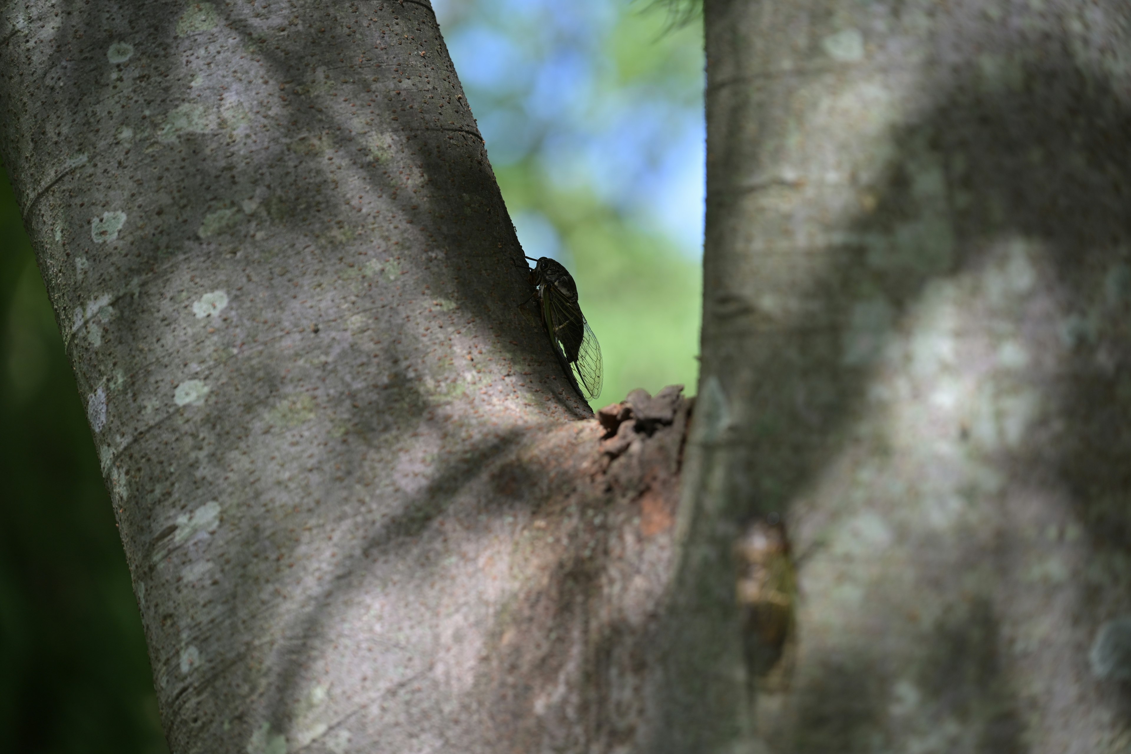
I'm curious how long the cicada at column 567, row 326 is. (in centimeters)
4.6 cm
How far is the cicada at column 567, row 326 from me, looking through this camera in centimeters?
38.1 cm
